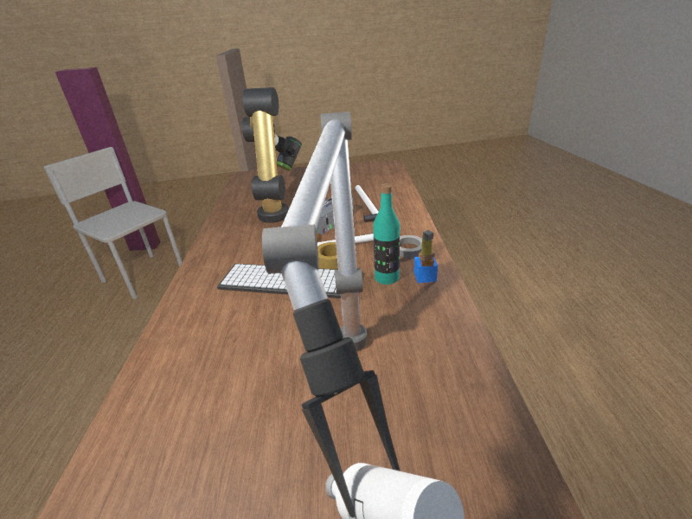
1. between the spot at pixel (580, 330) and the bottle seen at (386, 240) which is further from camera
spot at pixel (580, 330)
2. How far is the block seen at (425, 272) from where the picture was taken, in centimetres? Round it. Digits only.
116
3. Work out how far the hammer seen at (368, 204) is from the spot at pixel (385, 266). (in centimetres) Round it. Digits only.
54
